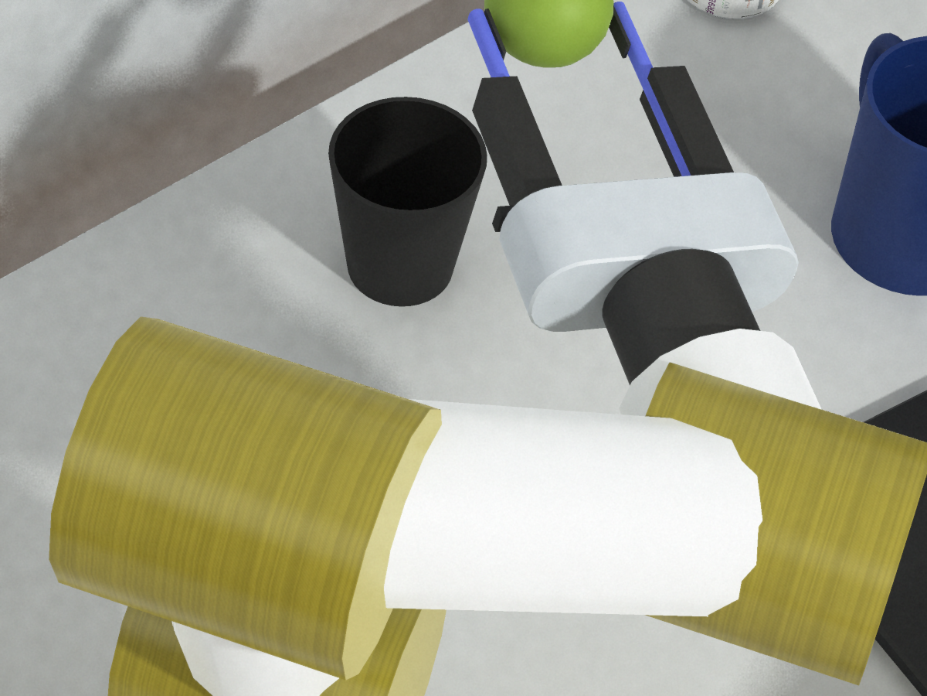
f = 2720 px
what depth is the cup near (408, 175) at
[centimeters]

About 150 cm

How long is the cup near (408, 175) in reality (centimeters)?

About 11 cm

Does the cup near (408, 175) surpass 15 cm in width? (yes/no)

No

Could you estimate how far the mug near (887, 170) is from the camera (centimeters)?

About 146 cm

